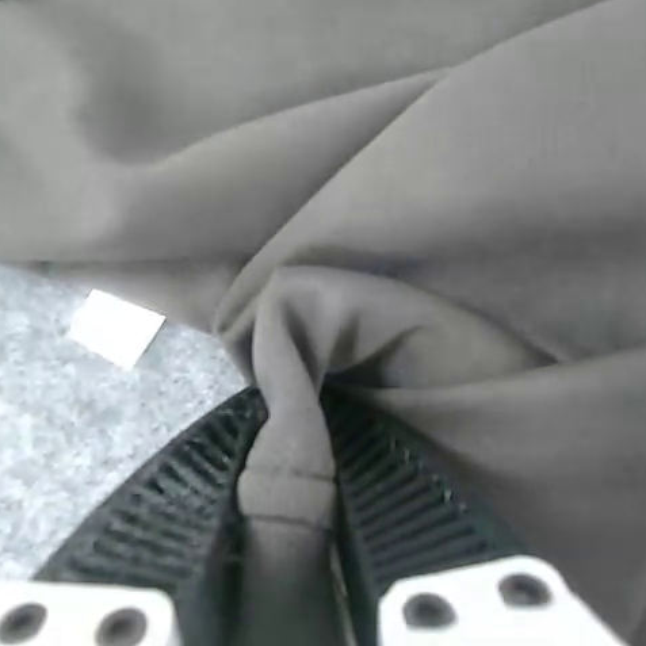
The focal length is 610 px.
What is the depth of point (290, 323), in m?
0.115
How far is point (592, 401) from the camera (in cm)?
12.2
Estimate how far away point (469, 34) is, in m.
0.118
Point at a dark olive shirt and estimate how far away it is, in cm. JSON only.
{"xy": [477, 240], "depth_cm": 11.9}
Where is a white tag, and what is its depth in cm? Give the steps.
Position in the image: (117, 328)
Endpoints: (76, 308), (148, 344)
Apparent size = sqrt((148 - 76)**2 + (344 - 308)**2) = 80 px
Physical size ~ 1.5 cm
Distance from the camera = focal length * physical size / apparent size = 610 * 1.5 / 80 = 11.4 cm
